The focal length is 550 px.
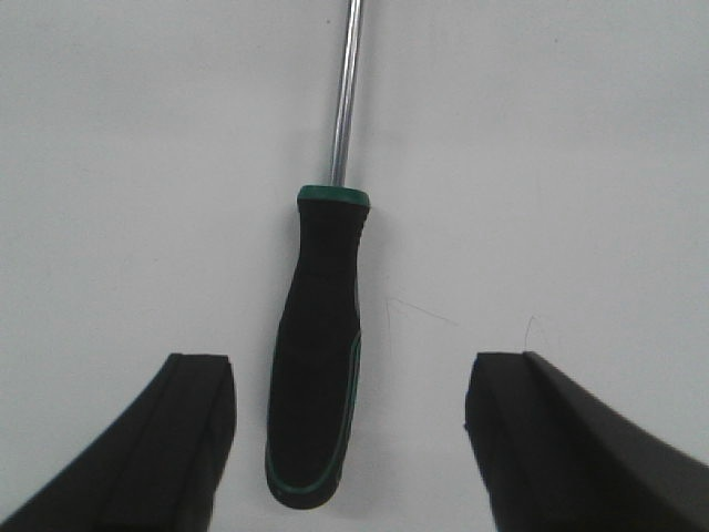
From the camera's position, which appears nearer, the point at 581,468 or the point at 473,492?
the point at 581,468

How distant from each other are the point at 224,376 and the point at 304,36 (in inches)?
5.76

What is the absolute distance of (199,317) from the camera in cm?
21.3

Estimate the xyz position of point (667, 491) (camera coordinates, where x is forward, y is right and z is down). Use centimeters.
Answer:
(6.5, 3.7, 2.9)

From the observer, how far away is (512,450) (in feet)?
0.284

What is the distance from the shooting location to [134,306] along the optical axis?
21.4 centimetres

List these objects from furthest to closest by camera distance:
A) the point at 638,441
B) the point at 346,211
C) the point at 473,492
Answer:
the point at 473,492, the point at 346,211, the point at 638,441

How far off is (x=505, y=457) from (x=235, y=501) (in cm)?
16.0

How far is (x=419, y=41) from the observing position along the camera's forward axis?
0.203 meters

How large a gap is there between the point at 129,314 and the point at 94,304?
0.045ft

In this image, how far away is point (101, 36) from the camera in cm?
20.9

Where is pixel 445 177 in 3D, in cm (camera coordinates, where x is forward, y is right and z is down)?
(20.6, 3.6, -2.6)

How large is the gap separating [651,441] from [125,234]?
0.189 metres

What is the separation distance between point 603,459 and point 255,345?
0.155 meters

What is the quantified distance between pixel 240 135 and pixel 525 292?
12.2 centimetres

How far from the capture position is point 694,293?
203 millimetres

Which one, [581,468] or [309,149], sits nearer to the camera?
[581,468]

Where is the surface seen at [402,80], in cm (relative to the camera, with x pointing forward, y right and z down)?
(20.5, 1.9, -6.2)

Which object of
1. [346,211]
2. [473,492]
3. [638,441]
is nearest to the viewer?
[638,441]

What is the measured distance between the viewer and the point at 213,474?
9.1 centimetres

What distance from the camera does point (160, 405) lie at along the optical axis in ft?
0.296

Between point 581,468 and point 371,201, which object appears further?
point 371,201

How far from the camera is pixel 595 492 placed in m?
0.076
